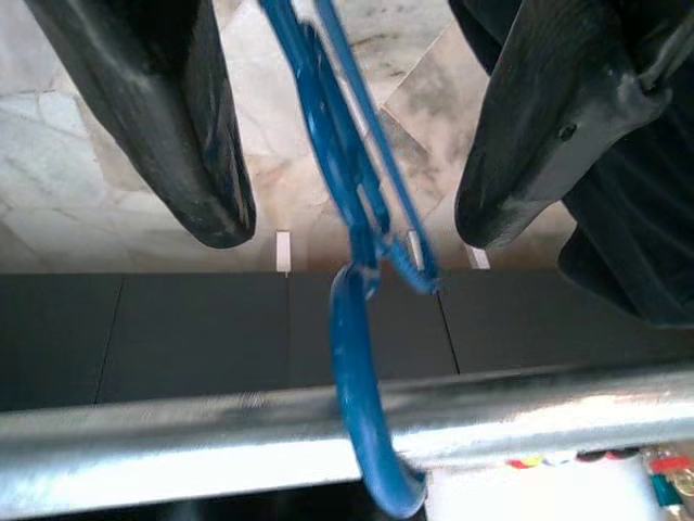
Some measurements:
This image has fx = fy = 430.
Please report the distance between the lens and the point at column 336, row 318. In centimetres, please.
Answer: 7.6 cm from the camera.
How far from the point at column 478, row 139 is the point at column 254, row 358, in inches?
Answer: I get 34.6 in.
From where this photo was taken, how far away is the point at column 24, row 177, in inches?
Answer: 40.1 in or so.
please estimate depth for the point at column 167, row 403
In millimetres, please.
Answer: Looks like 86 mm.
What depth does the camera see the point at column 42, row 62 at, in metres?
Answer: Maybe 0.817 m.
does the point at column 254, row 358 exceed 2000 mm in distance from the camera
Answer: No.
